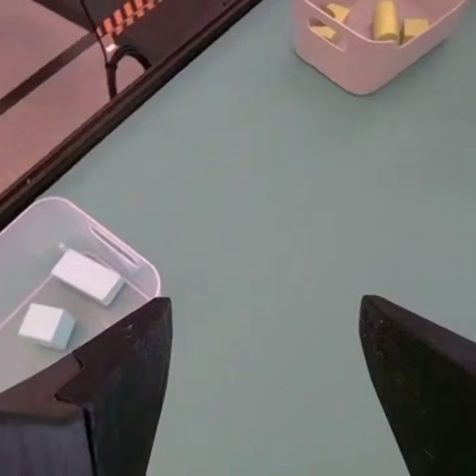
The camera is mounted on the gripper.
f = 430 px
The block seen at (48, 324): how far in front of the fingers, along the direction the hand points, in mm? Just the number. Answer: 215
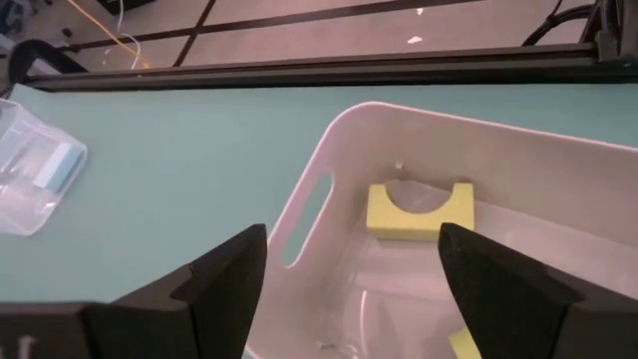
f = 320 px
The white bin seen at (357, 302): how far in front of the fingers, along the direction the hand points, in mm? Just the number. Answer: 75
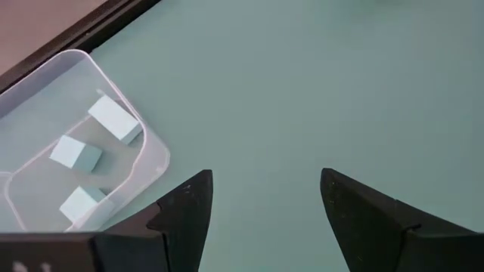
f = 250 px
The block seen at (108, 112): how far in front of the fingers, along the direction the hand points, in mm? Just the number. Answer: 177
